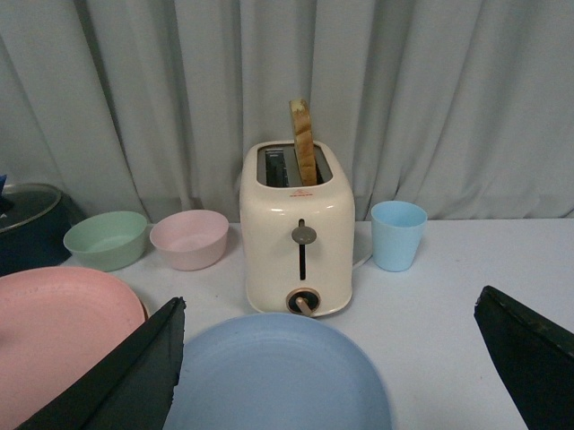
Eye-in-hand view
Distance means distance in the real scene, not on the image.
dist point x=494, y=270 to point x=260, y=40 ... 18.0 inches
point x=91, y=64 depth from viewpoint ... 19.0 inches
camera-to-point x=234, y=100 distance ... 19.7 inches
measured depth of point x=30, y=59 ... 18.3 inches
distance from point x=234, y=100 to point x=91, y=64 ... 7.8 inches
lens-to-point x=260, y=40 distance ... 17.9 inches
distance from camera to point x=494, y=270 ... 20.3 inches
point x=55, y=212 depth value ... 20.7 inches
